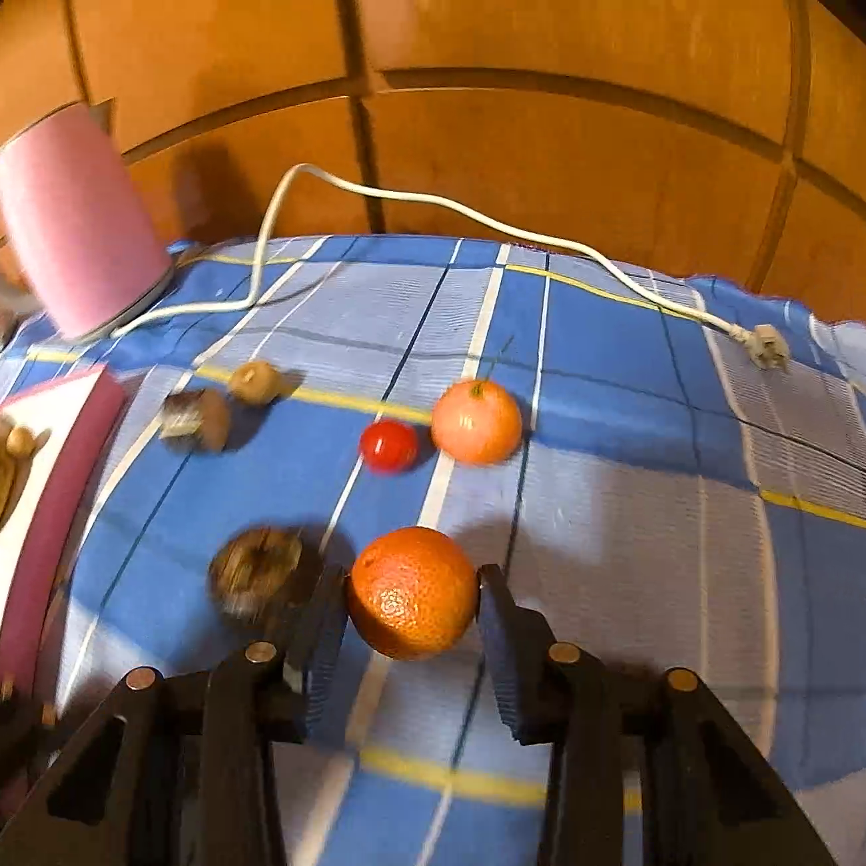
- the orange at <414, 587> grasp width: 3.5cm.
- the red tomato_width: 2.6cm.
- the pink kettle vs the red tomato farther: The pink kettle.
